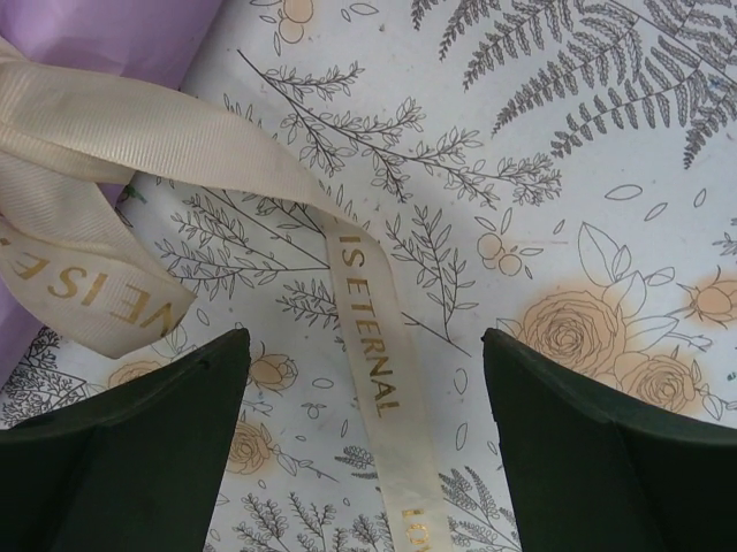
1. Project the fingertip-to-cream ribbon at (x=77, y=129) vector onto the approach axis: how long is it? Roughly is fine.
2 cm.
2. Relative to my fingertips, how far to the side is the cream ribbon at (x=77, y=129)? Roughly is fine.
7 cm to the left.
3. How far ahead of the fingertips, along the gripper's axis, is the purple paper at (x=136, y=39)? Roughly is fine.
4 cm.
4. so is the purple paper at (x=136, y=39) left of the tool tip or what
Yes.
